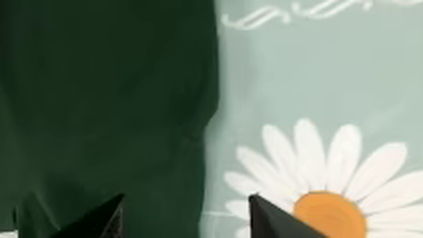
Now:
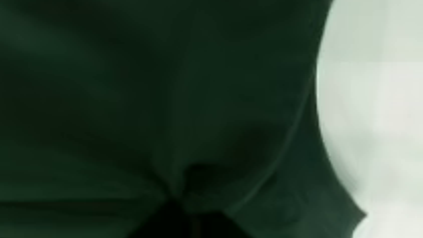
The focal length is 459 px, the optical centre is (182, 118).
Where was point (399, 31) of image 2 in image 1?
out of view
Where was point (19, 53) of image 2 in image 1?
out of view
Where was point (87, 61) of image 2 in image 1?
out of view
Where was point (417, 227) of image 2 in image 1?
out of view
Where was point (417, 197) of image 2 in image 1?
out of view
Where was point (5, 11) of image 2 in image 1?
out of view
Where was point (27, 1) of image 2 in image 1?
out of view
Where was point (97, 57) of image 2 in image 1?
out of view
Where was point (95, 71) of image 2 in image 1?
out of view
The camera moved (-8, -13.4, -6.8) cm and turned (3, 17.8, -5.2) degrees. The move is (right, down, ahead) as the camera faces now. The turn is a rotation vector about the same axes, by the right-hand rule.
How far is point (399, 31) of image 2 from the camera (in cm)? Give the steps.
Match in image 1: out of view, so can't triangulate
Depth ≈ 22.6 cm
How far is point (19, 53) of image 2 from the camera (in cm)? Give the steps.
Match in image 1: out of view, so can't triangulate
Depth ≈ 26.5 cm
